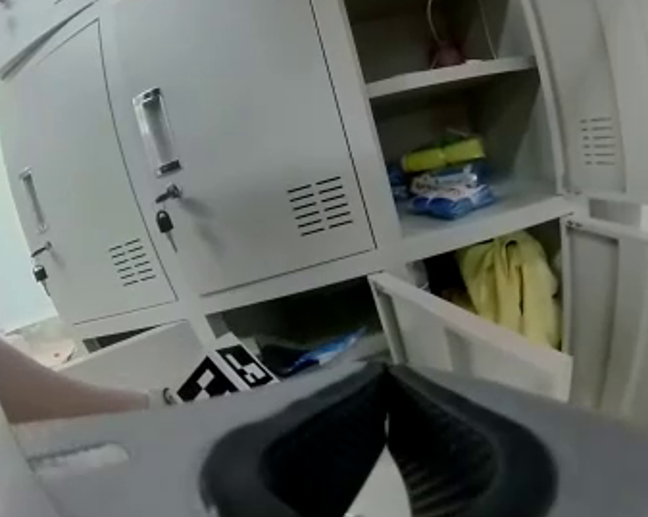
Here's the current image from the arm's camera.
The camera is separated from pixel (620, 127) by 20.0 cm.
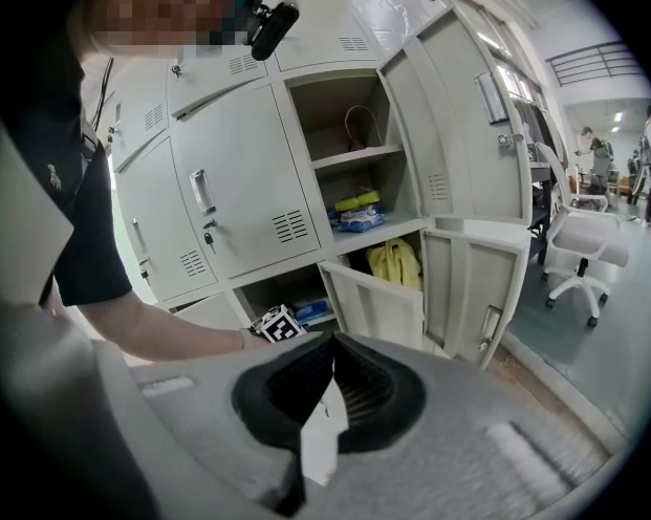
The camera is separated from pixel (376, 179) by 64.9 cm.
